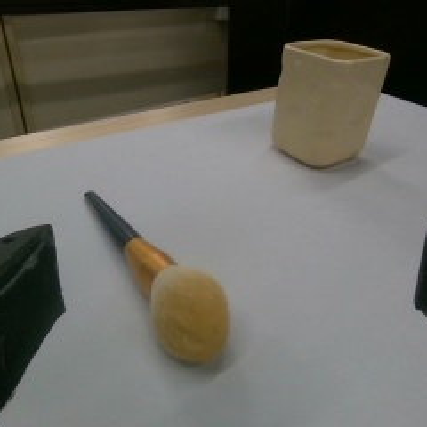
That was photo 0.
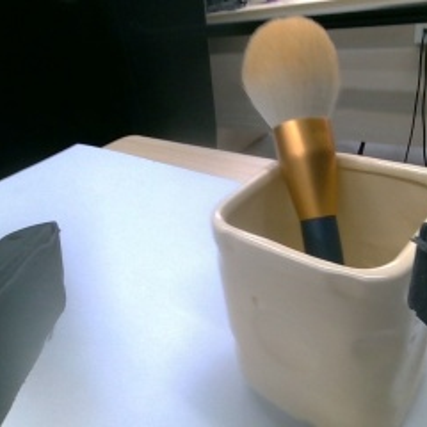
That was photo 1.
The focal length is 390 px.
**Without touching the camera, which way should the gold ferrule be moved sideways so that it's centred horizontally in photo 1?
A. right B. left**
B.

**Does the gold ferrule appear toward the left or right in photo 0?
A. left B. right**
A.

